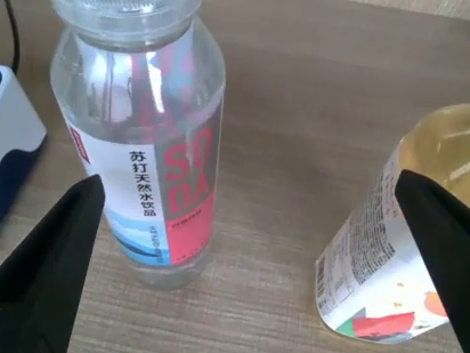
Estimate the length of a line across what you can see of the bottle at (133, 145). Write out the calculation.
Real size ≈ 5.6 cm
Edges: (75, 145), (218, 145)
Apparent size = 218 - 75 = 143 px
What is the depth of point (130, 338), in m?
0.231
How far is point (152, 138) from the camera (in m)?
0.131
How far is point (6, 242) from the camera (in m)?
0.253
